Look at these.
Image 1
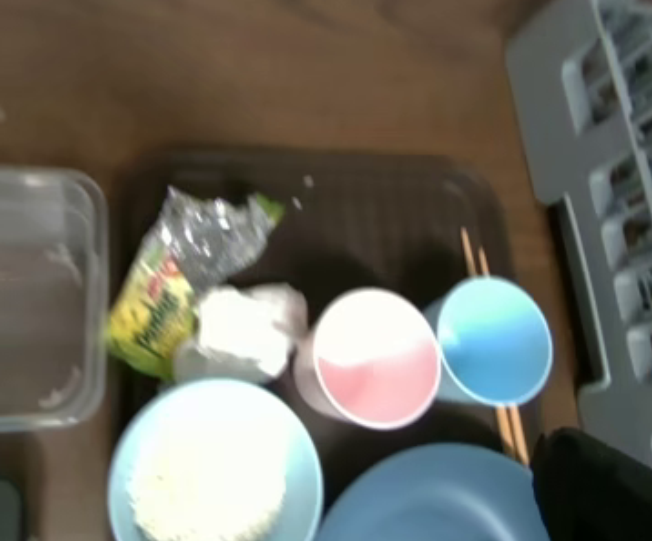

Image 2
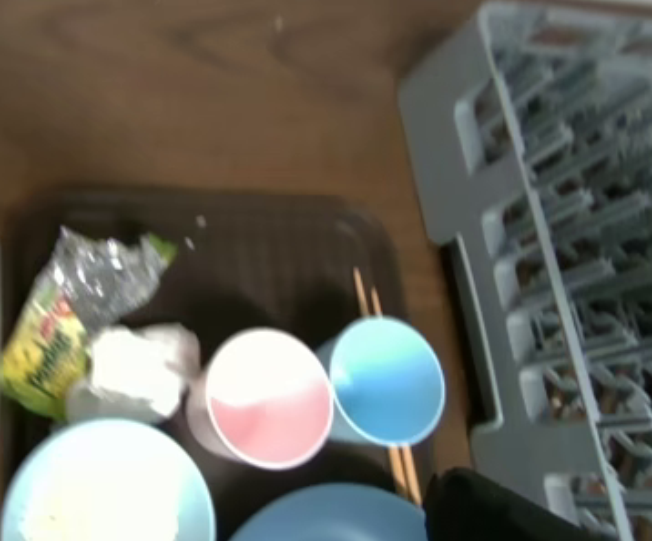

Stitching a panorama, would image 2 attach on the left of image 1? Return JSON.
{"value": "no"}

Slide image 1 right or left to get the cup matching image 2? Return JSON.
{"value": "left"}

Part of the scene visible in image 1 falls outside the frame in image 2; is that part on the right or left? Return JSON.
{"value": "left"}

